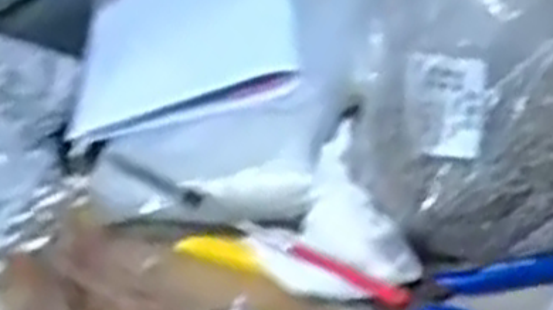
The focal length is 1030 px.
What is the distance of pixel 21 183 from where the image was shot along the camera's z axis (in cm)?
58.6

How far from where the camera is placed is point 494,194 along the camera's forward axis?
0.495m

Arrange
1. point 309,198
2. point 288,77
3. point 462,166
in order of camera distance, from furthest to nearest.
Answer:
1. point 288,77
2. point 309,198
3. point 462,166

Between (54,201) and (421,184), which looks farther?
(54,201)

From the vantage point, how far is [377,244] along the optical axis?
0.510 meters

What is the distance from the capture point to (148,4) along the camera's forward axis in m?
0.778

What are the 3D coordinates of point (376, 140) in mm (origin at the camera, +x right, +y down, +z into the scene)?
(50, -7, 515)

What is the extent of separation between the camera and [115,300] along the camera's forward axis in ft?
1.743

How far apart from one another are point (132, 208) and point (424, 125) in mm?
173

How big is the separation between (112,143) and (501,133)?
0.807 feet

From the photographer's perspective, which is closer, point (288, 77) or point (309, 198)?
point (309, 198)

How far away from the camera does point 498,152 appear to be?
0.507 metres

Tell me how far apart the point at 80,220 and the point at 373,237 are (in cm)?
16.3

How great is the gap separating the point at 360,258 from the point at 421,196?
0.045 metres

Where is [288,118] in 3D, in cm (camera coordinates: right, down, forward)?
(0.7, -2.2, 60.7)

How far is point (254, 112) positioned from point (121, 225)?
105 millimetres

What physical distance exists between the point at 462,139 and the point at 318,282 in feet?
0.335

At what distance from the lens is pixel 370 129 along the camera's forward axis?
21.11 inches

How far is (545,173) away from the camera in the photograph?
0.507m

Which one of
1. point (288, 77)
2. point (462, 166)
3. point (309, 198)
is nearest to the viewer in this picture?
point (462, 166)

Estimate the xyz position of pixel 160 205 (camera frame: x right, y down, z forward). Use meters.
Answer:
(-0.063, 0.028, 0.567)

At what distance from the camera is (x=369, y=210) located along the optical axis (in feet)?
1.697

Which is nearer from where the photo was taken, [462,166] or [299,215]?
[462,166]
